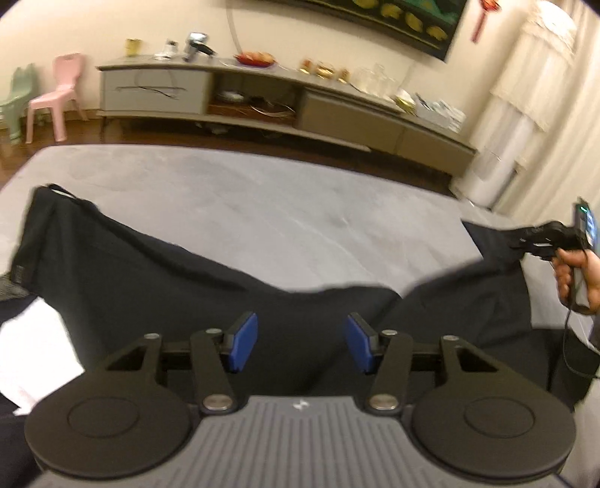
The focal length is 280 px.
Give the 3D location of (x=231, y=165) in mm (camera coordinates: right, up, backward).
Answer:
(-106, 137, -399)

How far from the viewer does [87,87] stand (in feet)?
4.03

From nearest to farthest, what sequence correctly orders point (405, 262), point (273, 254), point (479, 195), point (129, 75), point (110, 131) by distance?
point (273, 254) → point (405, 262) → point (129, 75) → point (110, 131) → point (479, 195)

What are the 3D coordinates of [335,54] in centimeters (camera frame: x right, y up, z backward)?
(20.4, 123.1, -138.5)

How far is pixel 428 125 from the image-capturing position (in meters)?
1.48

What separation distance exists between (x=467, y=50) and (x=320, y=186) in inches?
76.77

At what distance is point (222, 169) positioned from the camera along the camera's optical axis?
0.39 m

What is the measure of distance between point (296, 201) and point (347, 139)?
1.25 meters

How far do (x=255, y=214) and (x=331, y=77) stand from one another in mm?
1548

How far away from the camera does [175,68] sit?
106.2 centimetres

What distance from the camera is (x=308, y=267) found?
0.999 feet

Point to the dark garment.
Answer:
(158, 263)

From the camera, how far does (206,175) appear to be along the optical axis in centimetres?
36.7

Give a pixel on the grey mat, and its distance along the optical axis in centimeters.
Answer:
(263, 195), 37.0 centimeters

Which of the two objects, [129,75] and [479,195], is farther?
[479,195]

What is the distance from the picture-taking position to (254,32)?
4.062 feet

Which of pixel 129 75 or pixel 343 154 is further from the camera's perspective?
pixel 343 154

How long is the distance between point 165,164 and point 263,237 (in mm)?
198

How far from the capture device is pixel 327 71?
1.42m
